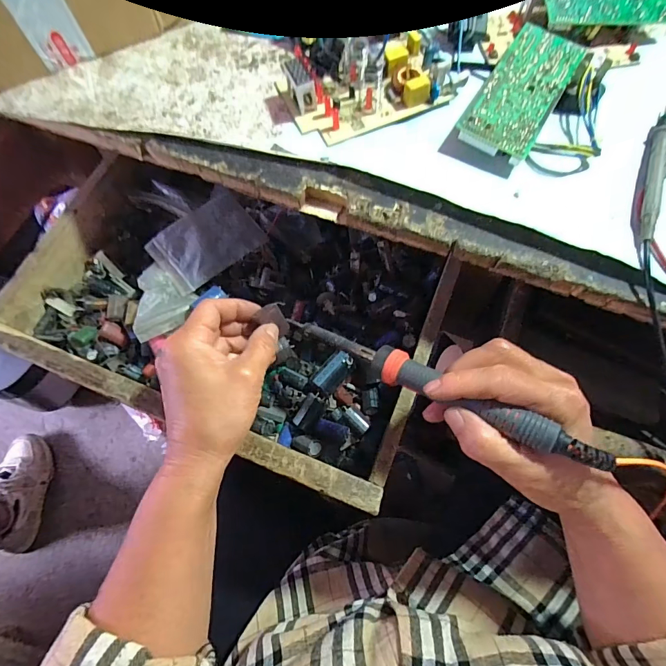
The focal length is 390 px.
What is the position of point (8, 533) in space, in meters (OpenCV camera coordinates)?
(-0.721, 0.446, 0.886)

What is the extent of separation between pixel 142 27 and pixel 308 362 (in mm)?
344

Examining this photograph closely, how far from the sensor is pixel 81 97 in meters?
0.34

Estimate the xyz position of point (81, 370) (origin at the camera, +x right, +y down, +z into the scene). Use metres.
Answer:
(-0.210, 0.031, 0.332)

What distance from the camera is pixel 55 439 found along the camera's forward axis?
1026mm

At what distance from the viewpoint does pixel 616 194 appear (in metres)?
0.28

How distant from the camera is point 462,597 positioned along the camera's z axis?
343 mm

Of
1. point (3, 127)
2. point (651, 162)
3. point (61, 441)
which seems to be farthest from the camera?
point (61, 441)

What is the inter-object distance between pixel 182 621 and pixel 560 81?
46.4 centimetres

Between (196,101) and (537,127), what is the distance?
0.27m

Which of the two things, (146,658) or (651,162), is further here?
(651,162)

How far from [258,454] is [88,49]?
0.38 metres

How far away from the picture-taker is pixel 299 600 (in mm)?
399

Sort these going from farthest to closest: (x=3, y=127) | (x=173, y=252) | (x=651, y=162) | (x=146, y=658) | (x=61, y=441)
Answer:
(x=61, y=441) > (x=3, y=127) > (x=173, y=252) > (x=651, y=162) > (x=146, y=658)

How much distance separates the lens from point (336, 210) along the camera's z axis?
305 millimetres

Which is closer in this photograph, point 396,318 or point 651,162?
point 651,162

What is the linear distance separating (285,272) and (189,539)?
258 mm

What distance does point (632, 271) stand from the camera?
252 mm

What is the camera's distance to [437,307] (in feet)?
1.14

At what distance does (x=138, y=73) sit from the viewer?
0.35 meters

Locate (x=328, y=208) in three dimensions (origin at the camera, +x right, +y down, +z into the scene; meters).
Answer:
(-0.003, -0.097, 0.306)

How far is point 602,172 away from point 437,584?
14.25 inches

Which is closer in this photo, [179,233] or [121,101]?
[121,101]
